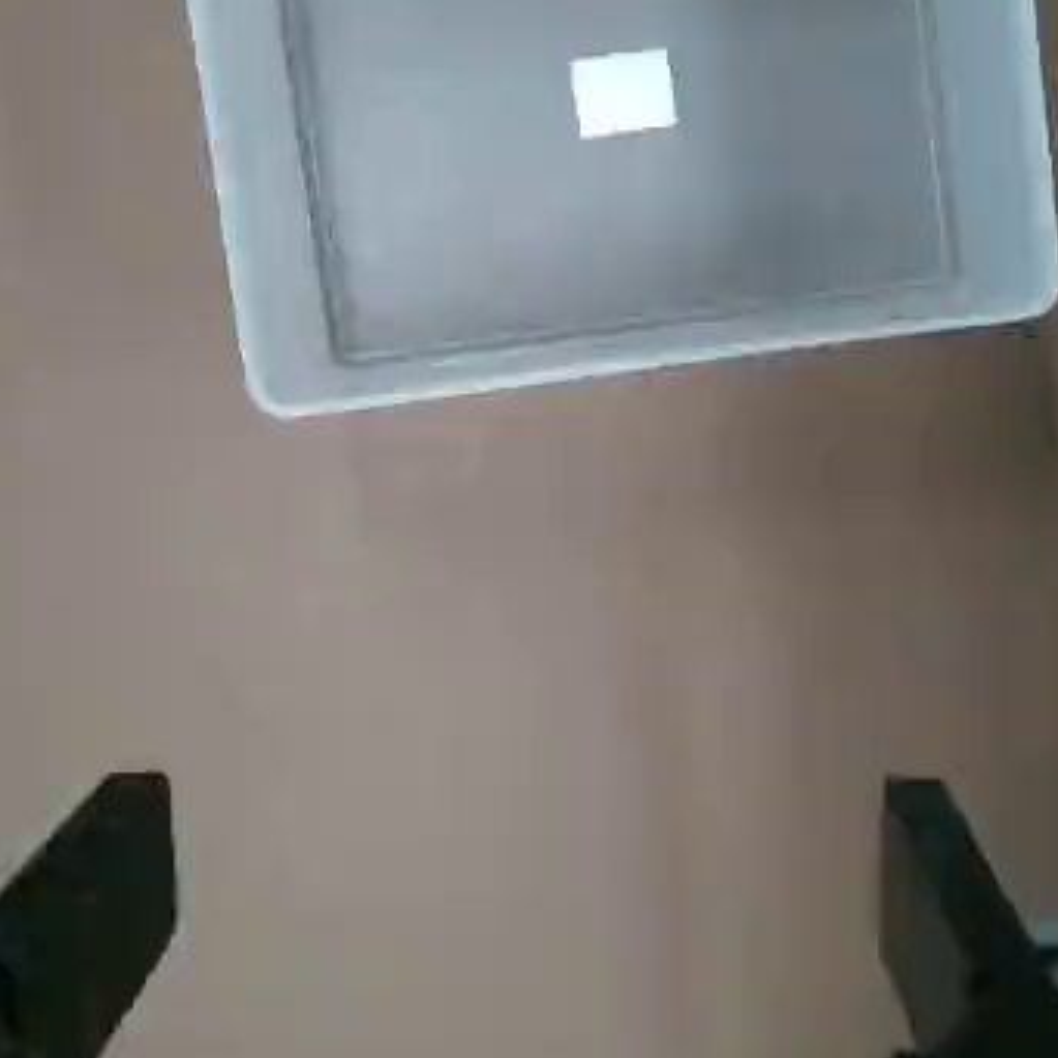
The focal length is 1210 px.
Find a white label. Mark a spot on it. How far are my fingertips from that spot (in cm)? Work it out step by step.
Where the fingertips would meet: pixel (534, 795), depth ~ 15.6 cm
White label: pixel (622, 97), depth ~ 56.6 cm
Forward = object depth - fingertip depth = 56.6 - 15.6 = 41.0 cm
Right of the fingertips ~ 2.0 cm
Down from the fingertips ~ -19.5 cm
Distance = sqrt(forward**2 + right**2 + down**2) = sqrt(41.0**2 + 2.0**2 + (-19.5)**2) = 45.4 cm
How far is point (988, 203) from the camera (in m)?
0.525
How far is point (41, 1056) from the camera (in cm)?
11.0
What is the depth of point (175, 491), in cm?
58.1
